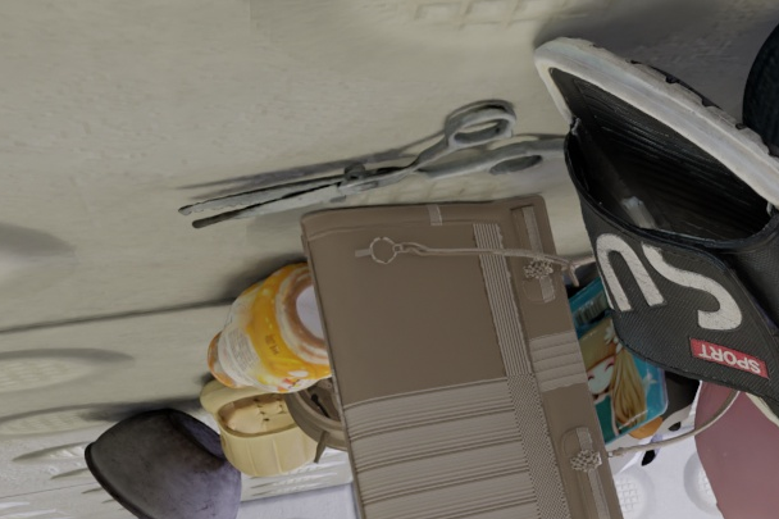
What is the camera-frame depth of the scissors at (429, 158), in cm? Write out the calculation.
Opposite edges: (180, 209), (560, 139)
Physical span across the view ≈ 15.9 cm
Apparent span = √((560 - 180)² + (209 - 139)²) = 386 px
Focal length ≈ 1180 px
Depth = focal length × physical span / apparent span = 1180 × 15.9 / 386 = 48.6 cm
